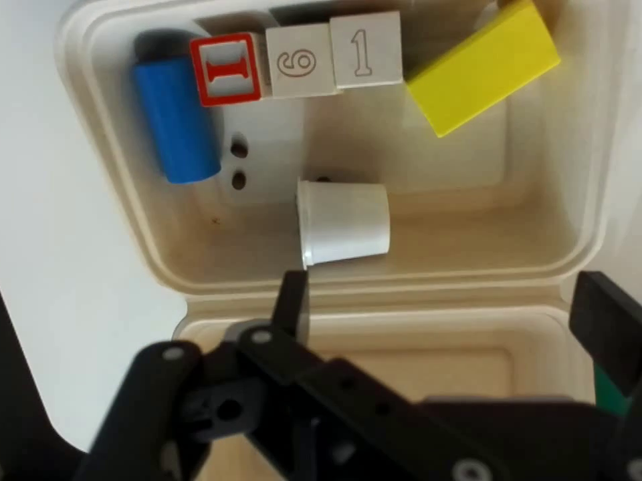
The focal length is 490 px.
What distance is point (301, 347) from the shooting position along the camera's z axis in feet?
0.368

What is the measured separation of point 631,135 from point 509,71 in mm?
88

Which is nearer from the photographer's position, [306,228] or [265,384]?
[265,384]

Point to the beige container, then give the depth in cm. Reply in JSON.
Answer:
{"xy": [556, 161], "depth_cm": 23.9}

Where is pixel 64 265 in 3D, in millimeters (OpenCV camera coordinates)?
(-173, 17, 343)

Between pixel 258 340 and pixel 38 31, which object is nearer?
pixel 258 340

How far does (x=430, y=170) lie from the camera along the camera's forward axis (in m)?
0.265

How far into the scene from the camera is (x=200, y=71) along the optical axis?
22.9 centimetres

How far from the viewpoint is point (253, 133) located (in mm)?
271

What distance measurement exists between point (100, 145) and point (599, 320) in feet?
0.745

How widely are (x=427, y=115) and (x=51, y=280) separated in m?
0.282

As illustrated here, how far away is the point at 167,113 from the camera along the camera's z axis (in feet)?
0.815

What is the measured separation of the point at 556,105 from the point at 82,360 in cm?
36.9

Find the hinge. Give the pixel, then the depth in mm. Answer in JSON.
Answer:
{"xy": [423, 290], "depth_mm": 257}

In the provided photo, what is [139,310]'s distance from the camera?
0.353 metres

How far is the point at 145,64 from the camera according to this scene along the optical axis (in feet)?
0.791

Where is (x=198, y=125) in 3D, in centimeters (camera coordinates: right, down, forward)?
(-6.2, -5.9, 25.6)

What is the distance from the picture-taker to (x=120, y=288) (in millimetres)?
346

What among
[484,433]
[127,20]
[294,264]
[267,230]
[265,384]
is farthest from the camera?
[267,230]
